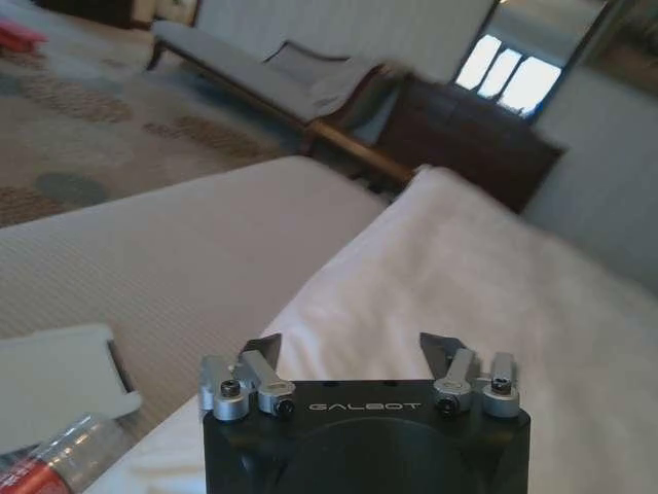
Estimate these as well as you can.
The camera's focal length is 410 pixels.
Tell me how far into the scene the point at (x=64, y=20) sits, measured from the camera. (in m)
around 3.336 m

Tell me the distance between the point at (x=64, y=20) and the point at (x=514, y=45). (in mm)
around 3565 mm

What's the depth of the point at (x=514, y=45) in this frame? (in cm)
around 284.9 cm

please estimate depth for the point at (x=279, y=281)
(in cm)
around 80.8 cm

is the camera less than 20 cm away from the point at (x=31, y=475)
no

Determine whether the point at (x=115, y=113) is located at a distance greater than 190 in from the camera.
no

